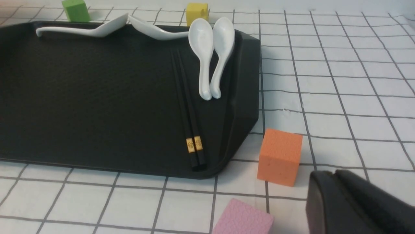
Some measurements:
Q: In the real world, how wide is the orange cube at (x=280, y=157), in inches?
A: 1.4 inches
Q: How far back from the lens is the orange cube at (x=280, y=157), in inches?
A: 10.4 inches
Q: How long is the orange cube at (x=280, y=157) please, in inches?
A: 2.0 inches
